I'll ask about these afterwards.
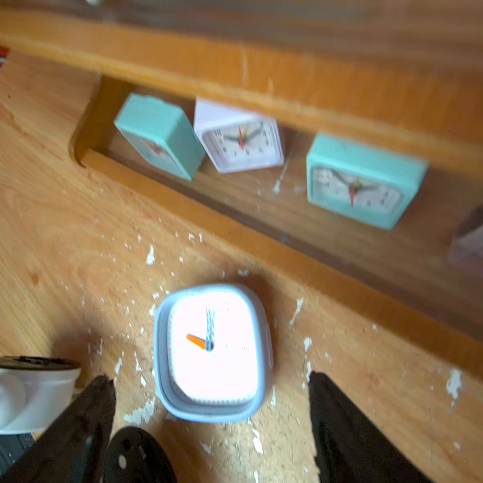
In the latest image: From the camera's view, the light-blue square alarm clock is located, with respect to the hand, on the right.
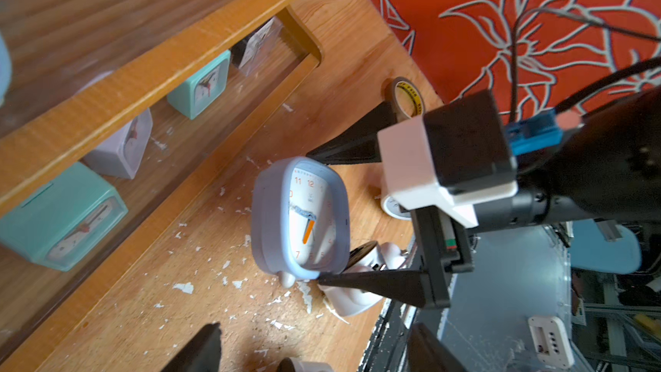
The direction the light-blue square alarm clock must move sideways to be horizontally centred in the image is right.
